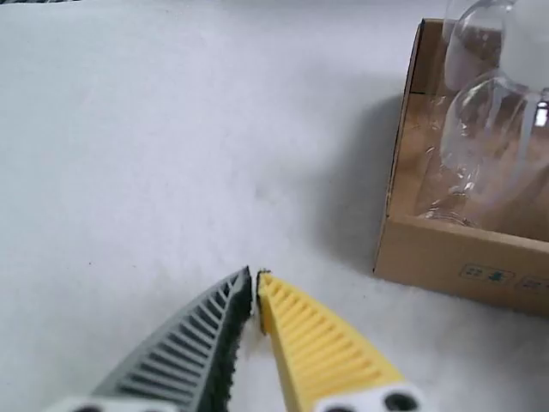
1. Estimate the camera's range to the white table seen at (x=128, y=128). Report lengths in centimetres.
27.3 cm
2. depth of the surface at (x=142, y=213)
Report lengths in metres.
0.229 m
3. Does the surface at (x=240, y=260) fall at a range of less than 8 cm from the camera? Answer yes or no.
No
